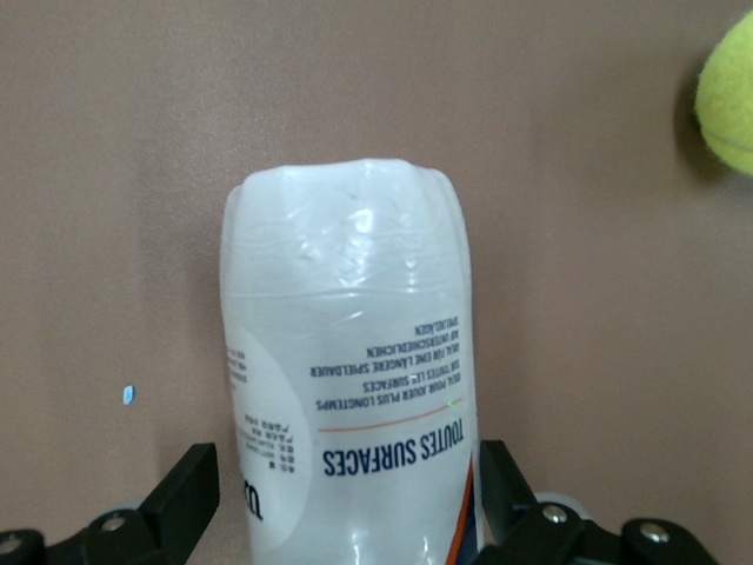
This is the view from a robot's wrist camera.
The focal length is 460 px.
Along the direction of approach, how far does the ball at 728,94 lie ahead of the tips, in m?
0.011 m.
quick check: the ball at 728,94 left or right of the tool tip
Right.
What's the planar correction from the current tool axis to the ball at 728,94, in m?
0.136 m to the right; 0.127 m up.
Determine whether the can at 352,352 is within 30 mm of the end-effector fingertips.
No.
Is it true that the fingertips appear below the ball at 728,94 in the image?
Yes.
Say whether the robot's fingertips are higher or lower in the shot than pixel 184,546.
Higher.
